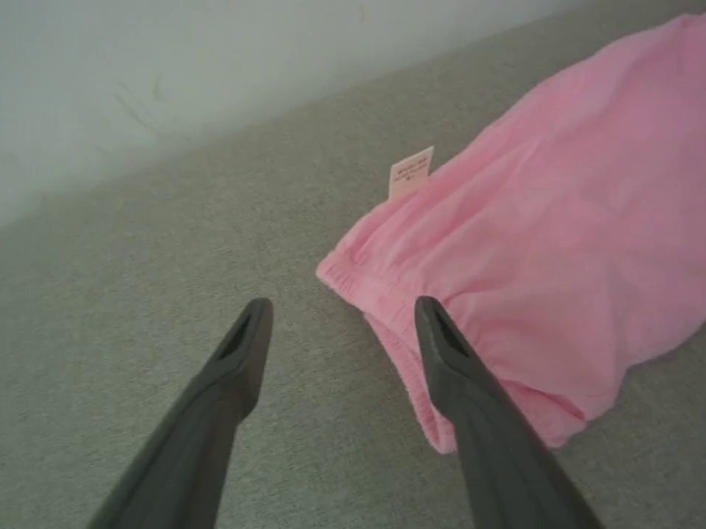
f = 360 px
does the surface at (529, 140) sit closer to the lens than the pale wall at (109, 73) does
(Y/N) Y
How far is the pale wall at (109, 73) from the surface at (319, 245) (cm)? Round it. 28cm or so.
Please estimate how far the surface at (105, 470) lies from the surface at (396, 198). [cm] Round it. Straight line: 22cm.
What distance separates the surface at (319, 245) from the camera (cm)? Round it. That's 24cm.
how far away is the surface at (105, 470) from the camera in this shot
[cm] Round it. Maybe 19cm.
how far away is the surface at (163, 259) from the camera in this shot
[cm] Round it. 26cm, roughly.
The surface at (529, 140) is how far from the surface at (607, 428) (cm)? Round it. Straight line: 16cm.
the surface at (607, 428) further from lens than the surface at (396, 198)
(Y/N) N
